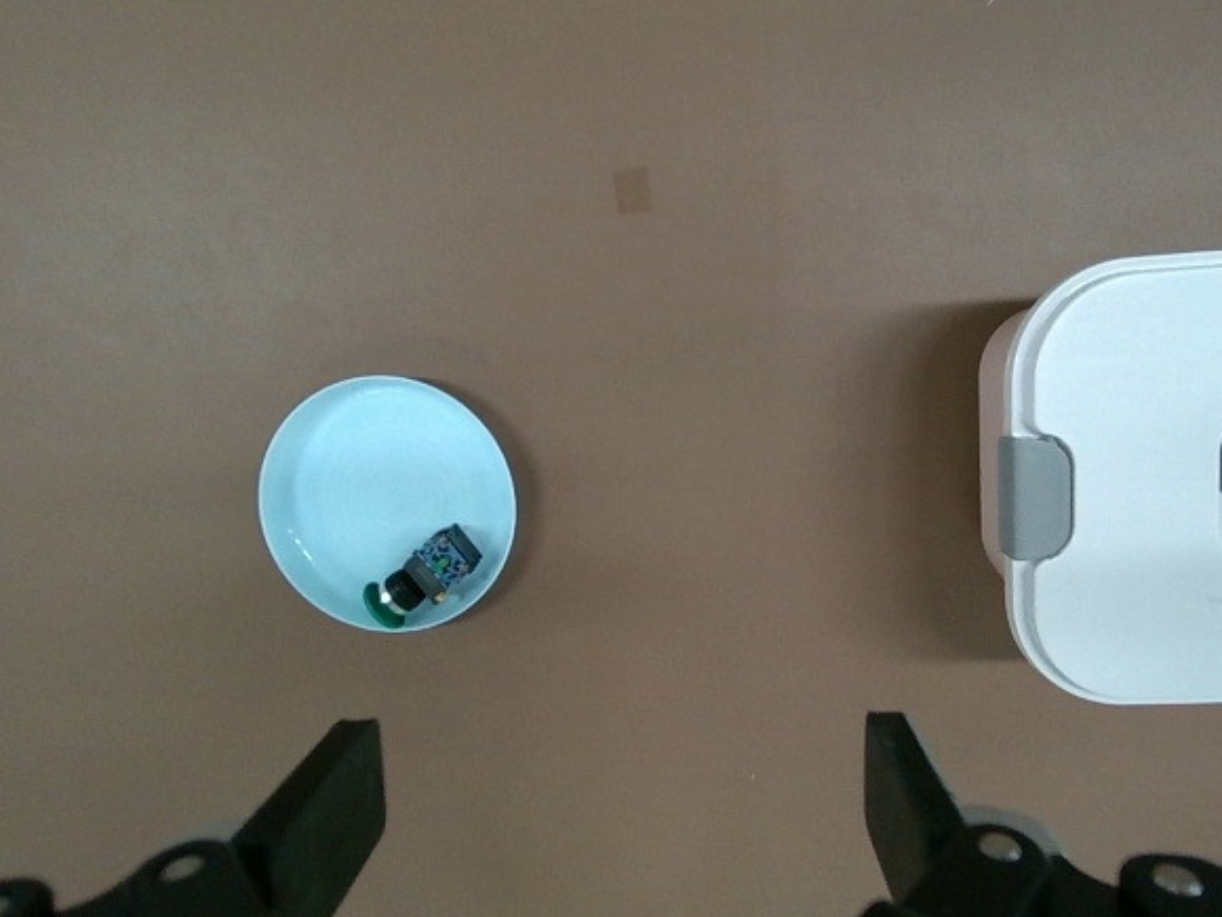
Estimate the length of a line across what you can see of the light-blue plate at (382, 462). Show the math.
Physical size ≈ 18.4 cm
Edge pixels: (260, 504), (515, 504)
Size in the image = 515 − 260 = 255 px
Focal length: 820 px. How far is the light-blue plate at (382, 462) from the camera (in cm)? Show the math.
Depth = focal length × physical size / size in the image = 820 × 18.4 / 255 = 59.2 cm
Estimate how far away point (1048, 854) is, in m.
0.101
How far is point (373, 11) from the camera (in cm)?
54.6
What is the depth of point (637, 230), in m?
0.557
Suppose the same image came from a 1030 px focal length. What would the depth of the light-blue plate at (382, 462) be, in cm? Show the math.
Depth = focal length × physical size / size in the image = 1030 × 18.4 / 255 = 74.3 cm
